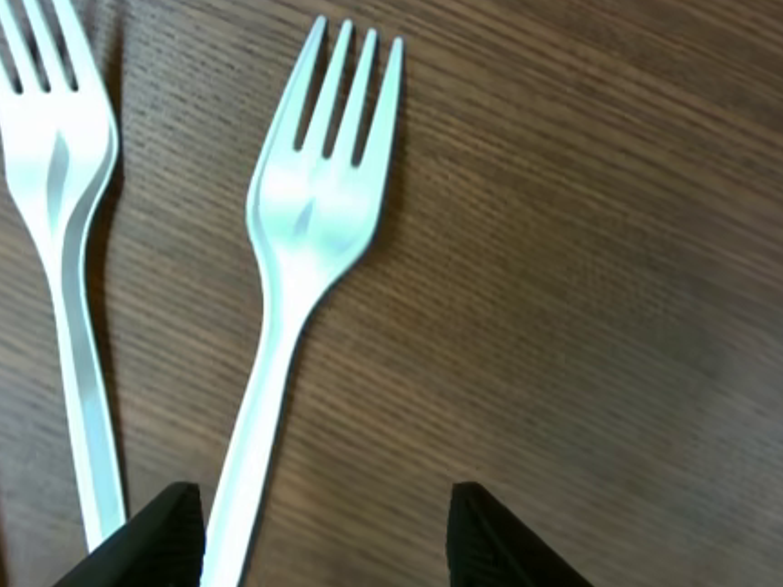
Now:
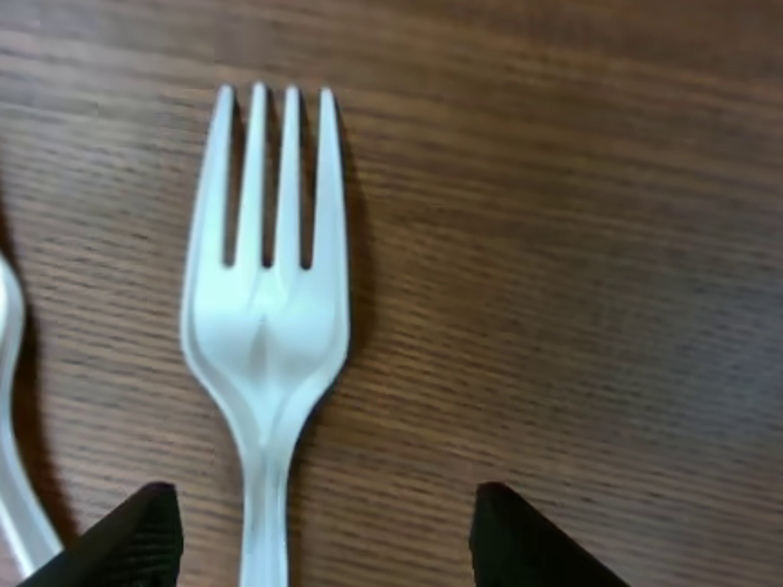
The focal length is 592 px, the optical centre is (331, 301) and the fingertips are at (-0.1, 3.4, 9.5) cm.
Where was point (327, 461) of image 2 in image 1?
[328, 339]
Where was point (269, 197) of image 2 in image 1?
[337, 113]
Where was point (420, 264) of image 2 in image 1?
[439, 193]
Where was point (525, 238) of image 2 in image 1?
[527, 193]
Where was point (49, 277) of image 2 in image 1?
[144, 136]
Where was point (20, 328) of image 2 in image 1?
[110, 174]
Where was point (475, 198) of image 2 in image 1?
[494, 152]
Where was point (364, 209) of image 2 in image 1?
[406, 140]
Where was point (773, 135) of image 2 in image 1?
[734, 154]
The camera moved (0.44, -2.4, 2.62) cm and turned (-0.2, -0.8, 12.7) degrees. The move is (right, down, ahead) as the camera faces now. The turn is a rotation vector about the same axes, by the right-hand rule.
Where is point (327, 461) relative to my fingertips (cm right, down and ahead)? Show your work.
Same point in image 1: (328, 339)
Lens distortion: small
Without the rotation = (328, 339) rotated by (0.2, 0.8, -12.7) degrees = (344, 336)
Disparity in y = 336 - 461 = -125 px
Pixels from centre = 336 - 301 = 35 px
Depth = (focal length * move down - pixels from centre * move ahead) / disparity = (592 * (-2.4) - 35 * 2.62) / (-125) = (-1420.8 - 91.7) / (-125) = -1512.5 / (-125) = 12.1 cm
Right of the camera = (x - centre x) * depth / focal length = (327 - 331) * 12.1 / 592 = -0.1 cm
Down from the camera = (y - centre y) * depth / focal length = (461 - 301) * 12.1 / 592 = 3.3 cm
From the fingertips = (right, down, depth) - fingertips = (-0.1, 3.3, 12.1) - (-0.1, 3.4, 9.5) = (0.0, -0.1, 2.6) cm
Between the fingers? no
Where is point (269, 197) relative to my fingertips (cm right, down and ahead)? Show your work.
Same point in image 1: (337, 113)
Lens distortion: small
Without the rotation = (337, 113) rotated by (0.2, 0.8, -12.7) degrees = (303, 113)
Disparity in y = 113 - 197 = -84 px
Pixels from centre = 113 - 301 = -188 px
Depth = (focal length * move down - pixels from centre * move ahead) / disparity = (592 * (-2.4) - (-188) * 2.62) / (-84) = (-1420.8 - (-492.56)) / (-84) = -928.24 / (-84) = 11.1 cm
Right of the camera = (x - centre x) * depth / focal length = (269 - 331) * 11.1 / 592 = -1.2 cm
Down from the camera = (y - centre y) * depth / focal length = (197 - 301) * 11.1 / 592 = -1.9 cm
From the fingertips = (right, down, depth) - fingertips = (-1.2, -1.9, 11.1) - (-0.1, 3.4, 9.5) = (-1.1, -5.3, 1.6) cm
Between the fingers? no
